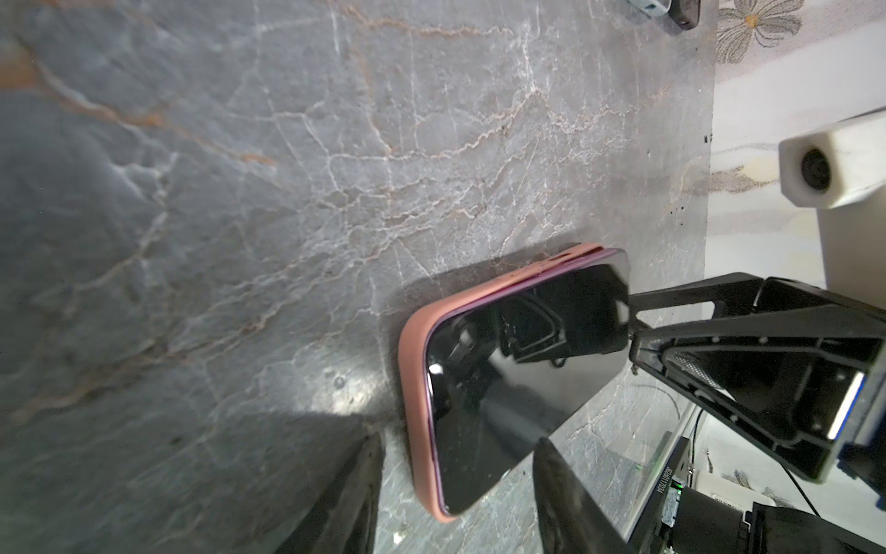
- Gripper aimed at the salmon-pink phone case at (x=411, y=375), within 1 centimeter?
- no
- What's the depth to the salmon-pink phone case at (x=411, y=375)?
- about 9.6 centimeters
